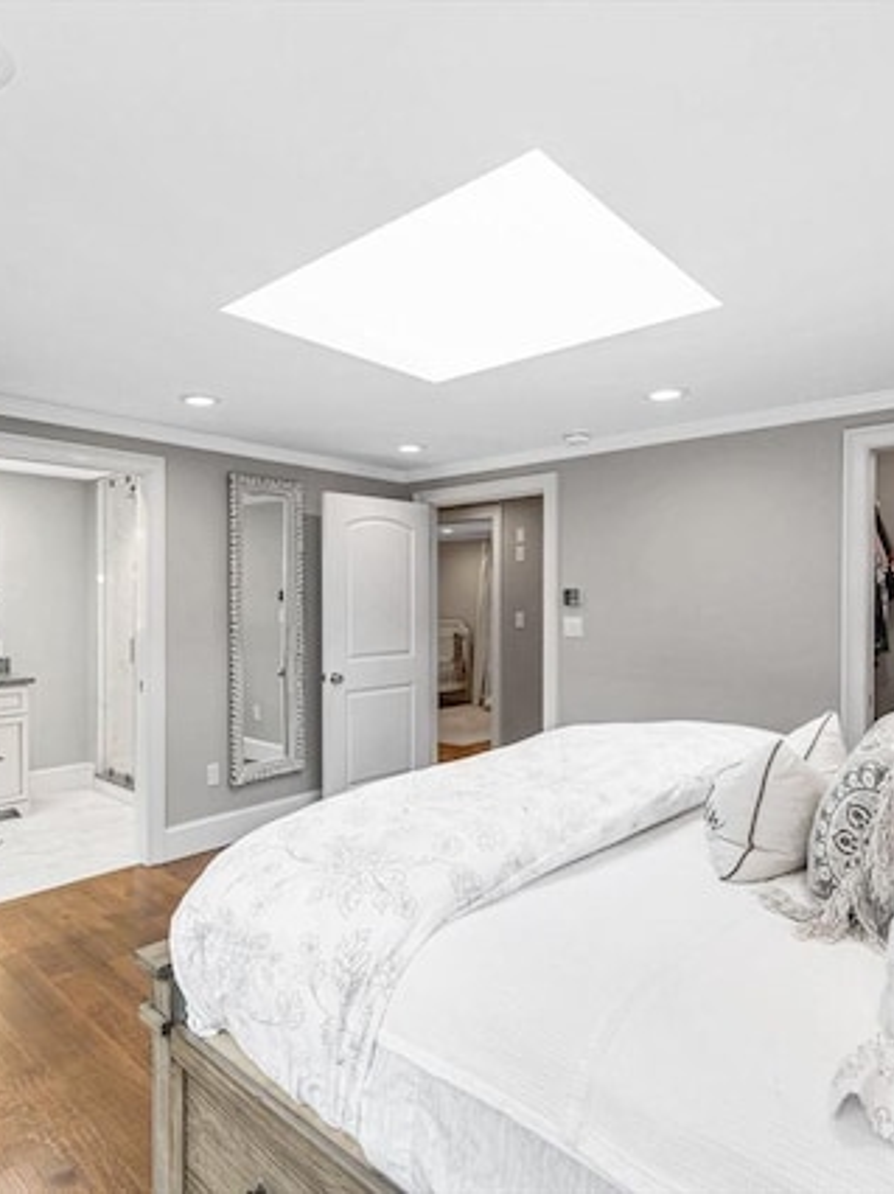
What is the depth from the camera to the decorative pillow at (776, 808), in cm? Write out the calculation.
Opposite edges: (823, 713), (758, 883)
Real size across the line of sight ≈ 36.0 cm
Size in pixels = √((823 − 758)² + (883 − 713)²) = 182 px
Focal length ≈ 750 px
Distance from the camera = focal length × real size ÷ size in pixels = 750 × 36.0 ÷ 182 = 148.4 cm
